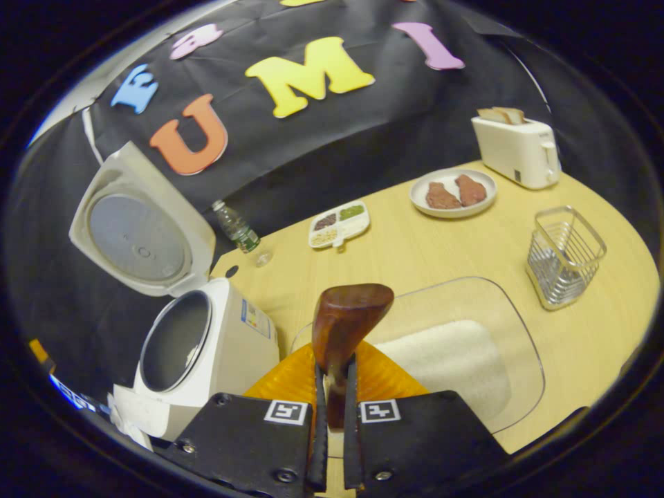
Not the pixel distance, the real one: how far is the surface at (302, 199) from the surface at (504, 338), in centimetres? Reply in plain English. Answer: The distance separating the surface at (302, 199) and the surface at (504, 338) is roughly 71.2 cm.
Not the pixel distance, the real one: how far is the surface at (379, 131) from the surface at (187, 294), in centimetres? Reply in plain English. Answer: The distance separating the surface at (379, 131) and the surface at (187, 294) is roughly 69.7 cm.
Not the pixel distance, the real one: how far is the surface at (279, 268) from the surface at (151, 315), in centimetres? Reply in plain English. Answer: The distance separating the surface at (279, 268) and the surface at (151, 315) is roughly 88.8 cm.
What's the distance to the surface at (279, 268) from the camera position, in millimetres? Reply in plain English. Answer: The distance between the lens and the surface at (279, 268) is 535 mm.
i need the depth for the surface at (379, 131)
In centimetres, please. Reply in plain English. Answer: The range from the camera to the surface at (379, 131) is 60.2 cm.
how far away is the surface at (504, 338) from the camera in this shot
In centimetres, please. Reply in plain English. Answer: The estimated depth of the surface at (504, 338) from the camera is 18.0 cm.
